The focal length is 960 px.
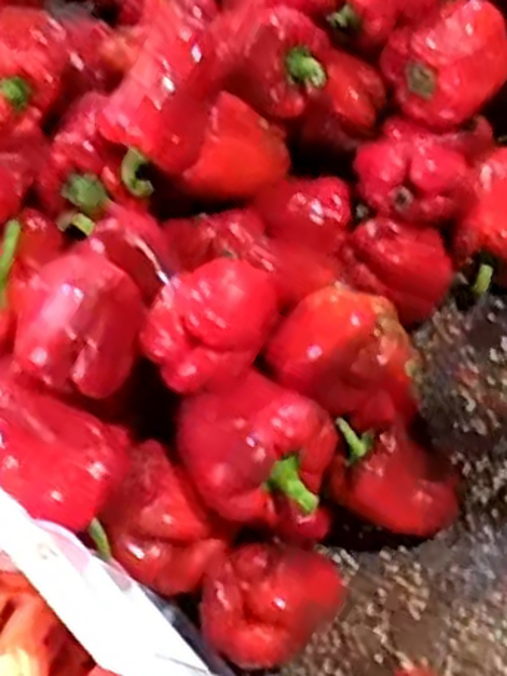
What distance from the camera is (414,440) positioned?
746 mm

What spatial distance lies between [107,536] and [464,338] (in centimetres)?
34.1

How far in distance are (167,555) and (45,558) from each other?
21.0cm

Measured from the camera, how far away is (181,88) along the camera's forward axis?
70.1 cm

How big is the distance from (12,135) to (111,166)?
7.5 cm

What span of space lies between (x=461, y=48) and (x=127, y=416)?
1.359 ft

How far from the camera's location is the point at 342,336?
66.9cm

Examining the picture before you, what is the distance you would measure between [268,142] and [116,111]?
0.13m

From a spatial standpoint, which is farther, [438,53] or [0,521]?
[438,53]

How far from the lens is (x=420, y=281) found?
768 mm

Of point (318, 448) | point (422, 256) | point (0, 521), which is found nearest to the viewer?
point (0, 521)

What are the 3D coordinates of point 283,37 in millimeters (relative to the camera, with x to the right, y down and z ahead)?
(24, -244, 780)

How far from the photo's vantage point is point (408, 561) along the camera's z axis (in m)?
0.72

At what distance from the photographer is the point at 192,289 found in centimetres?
64.4

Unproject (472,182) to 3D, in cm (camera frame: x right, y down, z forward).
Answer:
(18.0, -12.8, 77.6)

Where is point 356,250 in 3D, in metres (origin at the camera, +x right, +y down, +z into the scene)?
(0.083, -0.070, 0.765)

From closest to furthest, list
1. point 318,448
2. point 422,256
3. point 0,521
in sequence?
point 0,521 < point 318,448 < point 422,256

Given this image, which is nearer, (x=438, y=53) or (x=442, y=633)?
(x=442, y=633)

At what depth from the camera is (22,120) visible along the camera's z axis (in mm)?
782

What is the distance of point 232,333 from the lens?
2.081ft

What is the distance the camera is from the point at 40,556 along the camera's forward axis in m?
0.46

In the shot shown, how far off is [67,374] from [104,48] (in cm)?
35.1

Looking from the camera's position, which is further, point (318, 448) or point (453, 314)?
point (453, 314)
